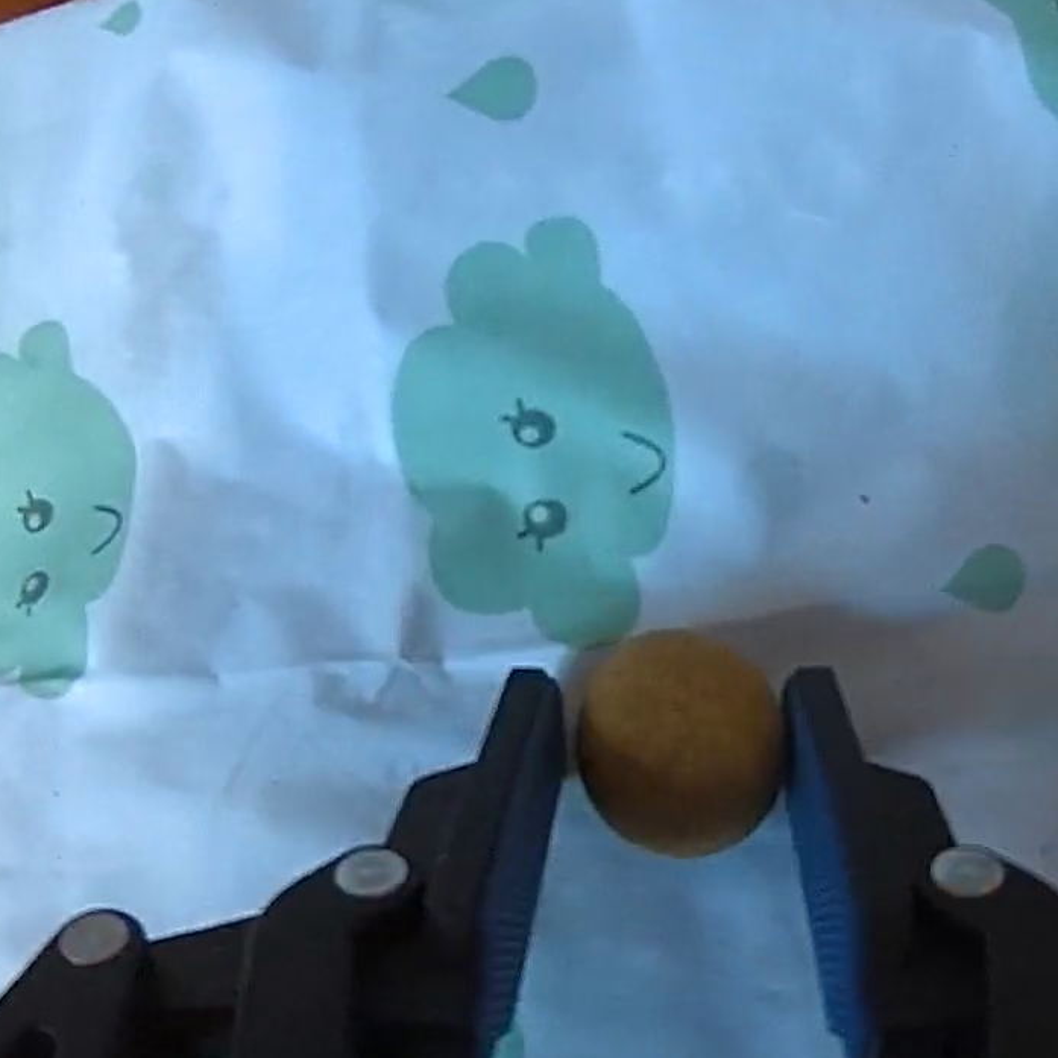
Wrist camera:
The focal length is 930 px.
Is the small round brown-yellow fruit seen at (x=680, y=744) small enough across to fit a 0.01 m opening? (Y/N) N
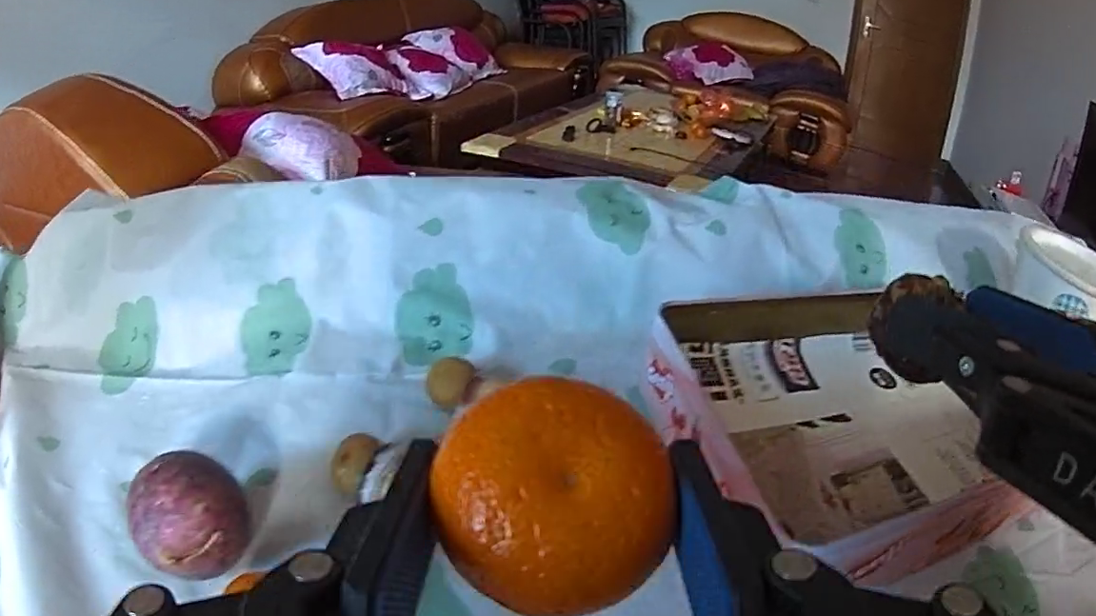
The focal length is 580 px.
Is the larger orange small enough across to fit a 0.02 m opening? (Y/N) N
